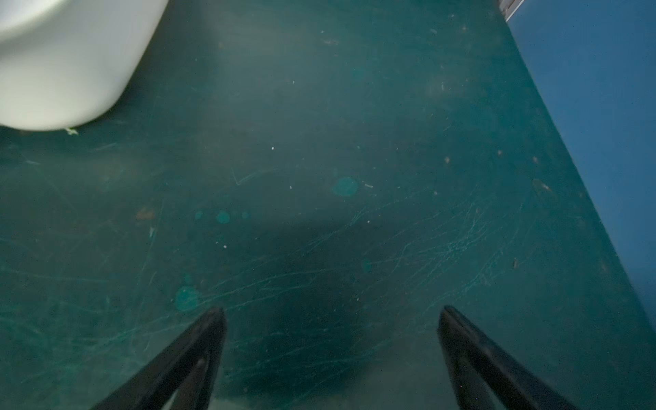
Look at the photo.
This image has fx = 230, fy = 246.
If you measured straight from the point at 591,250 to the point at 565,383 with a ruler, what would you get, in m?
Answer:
0.117 metres
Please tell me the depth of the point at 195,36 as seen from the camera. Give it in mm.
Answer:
206 millimetres
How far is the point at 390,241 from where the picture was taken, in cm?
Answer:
17.3 centimetres
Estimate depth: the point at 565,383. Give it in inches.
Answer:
6.3 inches
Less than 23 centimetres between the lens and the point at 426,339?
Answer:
yes
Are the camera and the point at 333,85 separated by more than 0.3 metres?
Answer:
no
